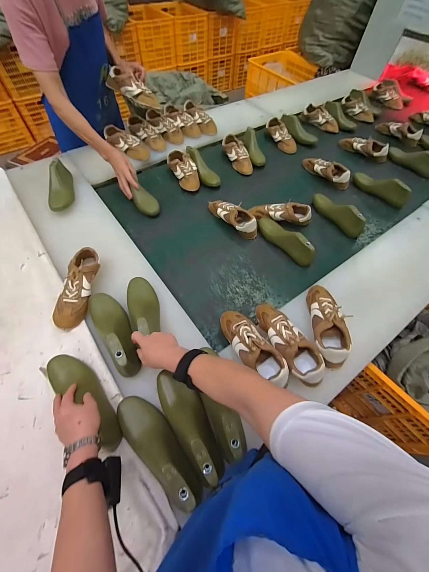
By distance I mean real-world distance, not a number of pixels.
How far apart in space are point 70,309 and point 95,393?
0.226 meters

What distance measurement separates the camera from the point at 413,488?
6.54 inches

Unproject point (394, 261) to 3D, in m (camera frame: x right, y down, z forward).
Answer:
(0.577, -0.079, 0.780)

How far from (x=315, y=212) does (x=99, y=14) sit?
3.515 ft

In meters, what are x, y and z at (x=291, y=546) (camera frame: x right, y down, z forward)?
(0.052, 0.176, 0.164)

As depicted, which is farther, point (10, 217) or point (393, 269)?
point (10, 217)

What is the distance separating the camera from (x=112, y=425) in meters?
0.515

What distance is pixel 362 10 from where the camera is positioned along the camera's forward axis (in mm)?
1582

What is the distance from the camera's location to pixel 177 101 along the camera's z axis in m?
1.298

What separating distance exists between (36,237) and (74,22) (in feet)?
2.416

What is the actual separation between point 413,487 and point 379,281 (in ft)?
2.119

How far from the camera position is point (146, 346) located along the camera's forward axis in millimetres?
516

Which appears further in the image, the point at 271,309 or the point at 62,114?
the point at 62,114

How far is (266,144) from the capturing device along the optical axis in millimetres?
1237

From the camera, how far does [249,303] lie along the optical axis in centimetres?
74.9

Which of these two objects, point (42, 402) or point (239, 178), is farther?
point (239, 178)

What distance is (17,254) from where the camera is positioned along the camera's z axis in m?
0.745

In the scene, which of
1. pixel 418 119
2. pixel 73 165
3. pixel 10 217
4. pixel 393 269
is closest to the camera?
pixel 393 269

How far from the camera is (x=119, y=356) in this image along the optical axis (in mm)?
526

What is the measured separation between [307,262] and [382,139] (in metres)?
1.175

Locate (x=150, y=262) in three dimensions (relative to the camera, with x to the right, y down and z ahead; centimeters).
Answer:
(-20.3, -7.4, 77.2)

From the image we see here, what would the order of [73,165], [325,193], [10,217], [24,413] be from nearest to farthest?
[24,413] < [10,217] < [73,165] < [325,193]

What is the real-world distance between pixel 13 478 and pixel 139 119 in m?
1.303
